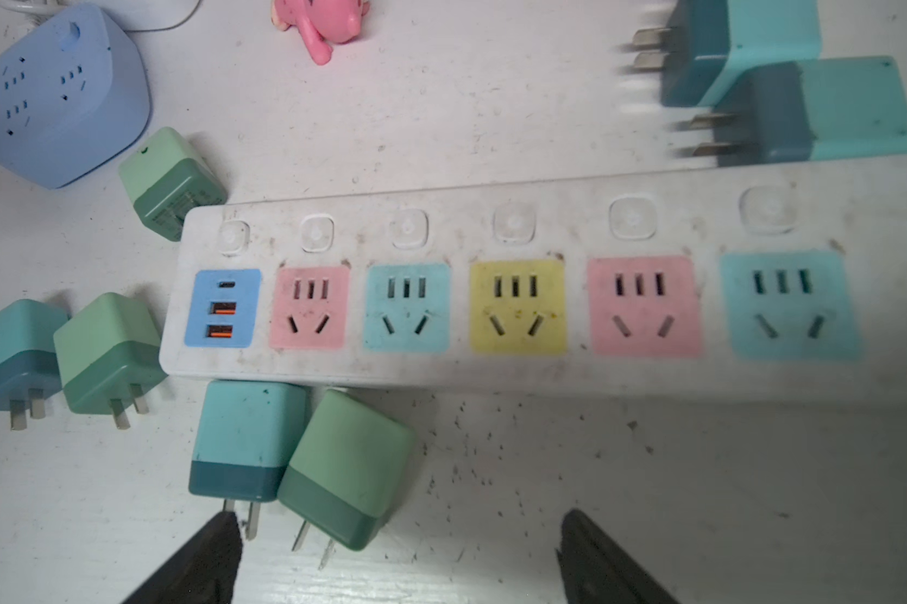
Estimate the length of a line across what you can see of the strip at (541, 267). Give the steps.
Real size: about 7.7 cm
Edges: (541, 182), (541, 393)
Size in pixels = 393 - 182 = 211 px
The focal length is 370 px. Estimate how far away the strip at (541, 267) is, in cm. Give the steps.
Depth = focal length * real size / size in pixels = 370 * 7.7 / 211 = 13.5 cm
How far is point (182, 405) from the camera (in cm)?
19.2
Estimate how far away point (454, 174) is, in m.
0.19
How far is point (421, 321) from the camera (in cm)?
14.3
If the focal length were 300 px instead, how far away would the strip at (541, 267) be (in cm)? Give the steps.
Depth = focal length * real size / size in pixels = 300 * 7.7 / 211 = 10.9 cm
